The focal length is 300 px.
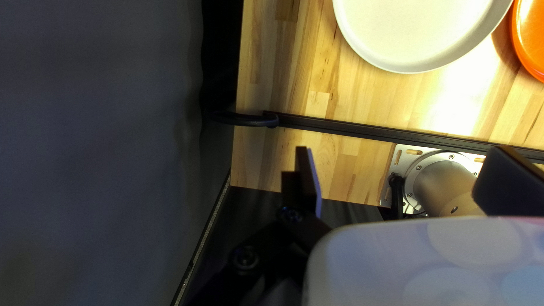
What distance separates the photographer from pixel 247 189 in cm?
58.9

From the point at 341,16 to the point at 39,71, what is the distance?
38.1 cm

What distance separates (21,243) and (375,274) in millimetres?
313

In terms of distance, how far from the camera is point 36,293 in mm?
286

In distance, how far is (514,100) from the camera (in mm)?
481

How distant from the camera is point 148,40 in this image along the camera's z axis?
0.40 m

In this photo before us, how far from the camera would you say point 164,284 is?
592mm

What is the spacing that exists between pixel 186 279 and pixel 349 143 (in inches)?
19.16

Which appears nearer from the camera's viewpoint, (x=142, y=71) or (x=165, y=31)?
(x=142, y=71)

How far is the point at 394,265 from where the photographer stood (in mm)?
67

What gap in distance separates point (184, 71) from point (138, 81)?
13.7cm

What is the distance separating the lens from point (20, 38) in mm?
231

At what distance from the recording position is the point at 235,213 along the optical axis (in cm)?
74.7

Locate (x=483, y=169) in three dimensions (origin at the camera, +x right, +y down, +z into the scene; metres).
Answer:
(0.102, 0.005, 0.143)

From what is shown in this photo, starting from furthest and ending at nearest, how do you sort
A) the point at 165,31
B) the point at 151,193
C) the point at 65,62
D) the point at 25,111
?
the point at 151,193 → the point at 165,31 → the point at 65,62 → the point at 25,111

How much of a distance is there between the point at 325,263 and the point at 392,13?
0.47m

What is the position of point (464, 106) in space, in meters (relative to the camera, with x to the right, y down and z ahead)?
(0.316, -0.086, 0.490)

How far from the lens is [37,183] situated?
267mm

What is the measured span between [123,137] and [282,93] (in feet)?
0.83

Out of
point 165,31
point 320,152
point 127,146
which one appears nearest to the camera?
point 127,146

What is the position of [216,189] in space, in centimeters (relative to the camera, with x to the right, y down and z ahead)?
(-15.1, 8.5, 83.6)

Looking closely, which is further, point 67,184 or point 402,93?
point 402,93
